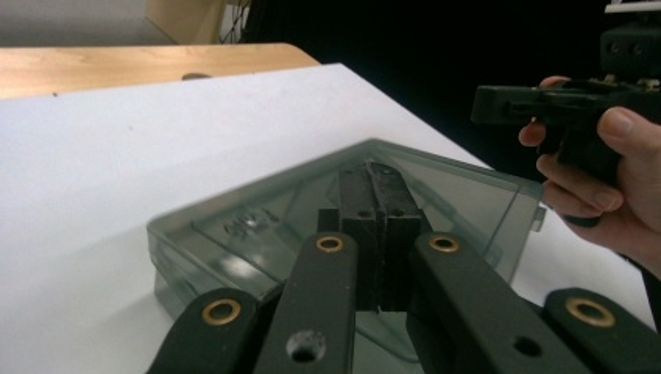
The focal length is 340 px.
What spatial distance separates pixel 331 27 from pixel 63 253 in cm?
112.5

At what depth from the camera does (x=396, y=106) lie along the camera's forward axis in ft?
1.648

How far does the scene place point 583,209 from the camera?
0.858 feet

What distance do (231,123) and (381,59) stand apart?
837 millimetres

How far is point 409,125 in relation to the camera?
1.550 ft

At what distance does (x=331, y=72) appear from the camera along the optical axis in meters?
0.496

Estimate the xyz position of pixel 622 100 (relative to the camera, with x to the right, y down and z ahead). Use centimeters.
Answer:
(19.0, -5.6, 21.8)

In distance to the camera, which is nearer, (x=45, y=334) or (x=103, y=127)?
(x=45, y=334)

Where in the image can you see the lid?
(236, 226)

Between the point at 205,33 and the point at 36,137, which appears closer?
the point at 36,137

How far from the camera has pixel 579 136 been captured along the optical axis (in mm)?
233

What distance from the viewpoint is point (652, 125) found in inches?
8.22

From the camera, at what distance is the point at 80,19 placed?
1634 millimetres

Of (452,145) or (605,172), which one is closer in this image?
(605,172)

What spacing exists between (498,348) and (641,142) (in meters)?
0.240

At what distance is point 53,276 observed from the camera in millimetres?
156

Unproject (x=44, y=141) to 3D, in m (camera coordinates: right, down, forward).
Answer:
(-0.178, -0.029, 0.209)

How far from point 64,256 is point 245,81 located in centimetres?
26.2
